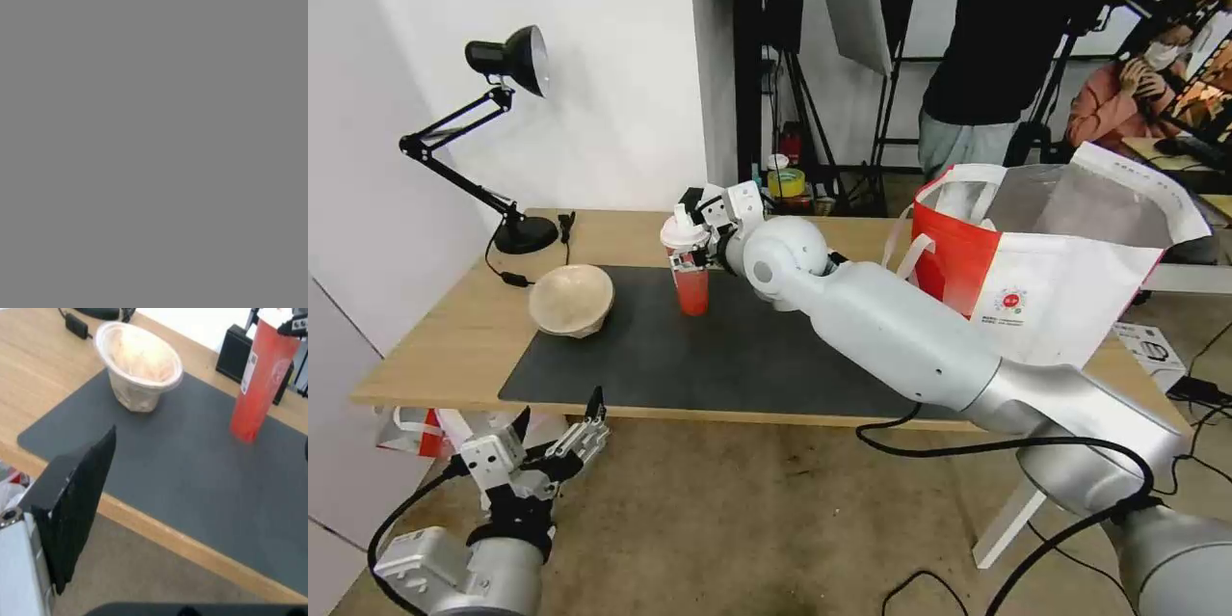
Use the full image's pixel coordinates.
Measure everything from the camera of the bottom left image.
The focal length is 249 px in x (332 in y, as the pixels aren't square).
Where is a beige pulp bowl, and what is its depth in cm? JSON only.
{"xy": [141, 369], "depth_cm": 48.5}
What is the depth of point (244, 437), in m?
0.474
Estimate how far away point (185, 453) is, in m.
0.383
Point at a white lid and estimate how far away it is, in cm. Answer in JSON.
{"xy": [268, 312], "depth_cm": 39.3}
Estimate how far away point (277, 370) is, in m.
0.414
